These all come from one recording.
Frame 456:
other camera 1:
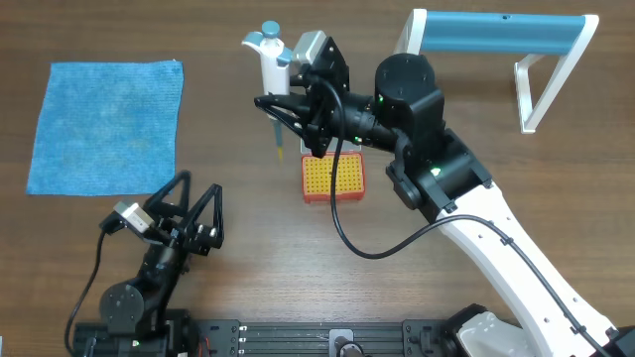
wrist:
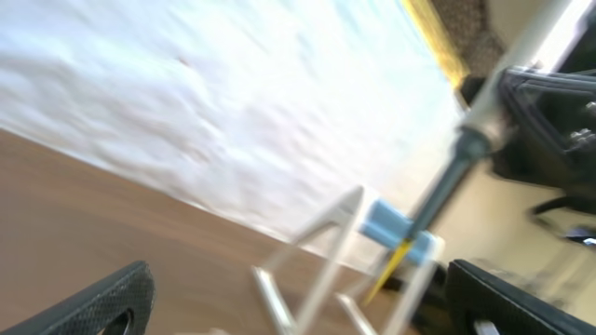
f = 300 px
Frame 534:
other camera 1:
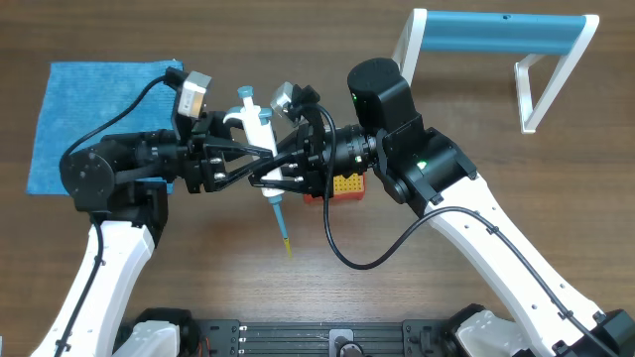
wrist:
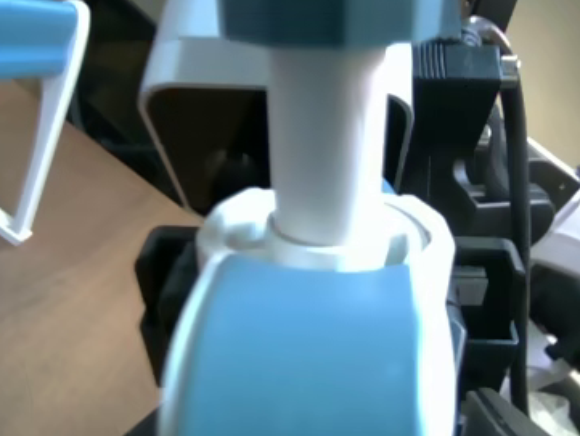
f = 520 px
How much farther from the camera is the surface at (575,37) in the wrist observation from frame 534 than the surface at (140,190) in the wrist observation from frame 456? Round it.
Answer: 108 inches.
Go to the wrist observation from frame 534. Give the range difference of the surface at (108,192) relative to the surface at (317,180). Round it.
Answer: Roughly 32 inches.
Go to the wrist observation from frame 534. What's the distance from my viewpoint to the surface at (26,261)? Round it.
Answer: Roughly 25 inches.
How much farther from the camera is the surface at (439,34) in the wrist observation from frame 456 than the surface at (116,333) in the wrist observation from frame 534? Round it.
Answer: 7 inches.
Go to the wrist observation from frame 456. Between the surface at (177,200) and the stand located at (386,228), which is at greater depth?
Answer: The surface at (177,200).
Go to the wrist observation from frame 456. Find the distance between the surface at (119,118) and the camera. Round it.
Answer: Roughly 21 inches.
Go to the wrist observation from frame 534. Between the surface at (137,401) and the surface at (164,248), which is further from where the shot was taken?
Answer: The surface at (137,401).
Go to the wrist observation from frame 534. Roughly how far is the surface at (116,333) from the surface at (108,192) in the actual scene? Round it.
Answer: Roughly 12 inches.
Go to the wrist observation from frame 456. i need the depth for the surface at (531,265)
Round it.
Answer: Roughly 95 inches.
